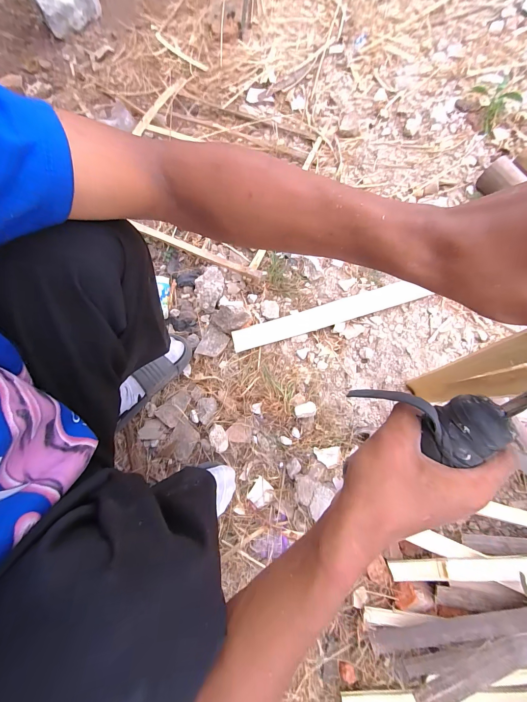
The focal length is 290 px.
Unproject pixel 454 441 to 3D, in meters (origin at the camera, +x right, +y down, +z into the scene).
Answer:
(0.126, 0.060, 0.188)

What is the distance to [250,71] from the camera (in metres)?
0.864

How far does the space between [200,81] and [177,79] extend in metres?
0.082

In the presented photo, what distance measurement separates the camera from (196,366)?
62.5cm

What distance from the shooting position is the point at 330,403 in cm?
57.9

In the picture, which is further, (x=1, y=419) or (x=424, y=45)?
(x=424, y=45)

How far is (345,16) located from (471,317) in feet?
3.656

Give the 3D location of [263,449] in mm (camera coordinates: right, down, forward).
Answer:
(0, 193, 556)

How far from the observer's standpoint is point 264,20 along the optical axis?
0.978 m

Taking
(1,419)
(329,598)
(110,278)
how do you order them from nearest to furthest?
(329,598) → (1,419) → (110,278)

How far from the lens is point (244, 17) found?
0.933 m

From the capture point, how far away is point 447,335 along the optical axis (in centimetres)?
62.4

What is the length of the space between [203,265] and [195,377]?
27.4cm

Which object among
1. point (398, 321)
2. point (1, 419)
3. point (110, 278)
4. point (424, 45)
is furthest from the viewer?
point (424, 45)

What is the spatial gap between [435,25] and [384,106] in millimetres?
437

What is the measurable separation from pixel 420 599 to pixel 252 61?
1385mm

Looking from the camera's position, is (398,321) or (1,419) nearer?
(1,419)

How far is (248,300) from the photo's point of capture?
0.653m

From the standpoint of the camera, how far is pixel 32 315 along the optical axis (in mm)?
235

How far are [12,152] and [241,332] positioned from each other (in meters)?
0.471

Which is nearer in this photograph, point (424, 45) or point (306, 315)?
point (306, 315)

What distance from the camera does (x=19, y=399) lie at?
22.2cm

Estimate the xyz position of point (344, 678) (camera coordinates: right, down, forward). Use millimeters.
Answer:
(125, 507, 441)
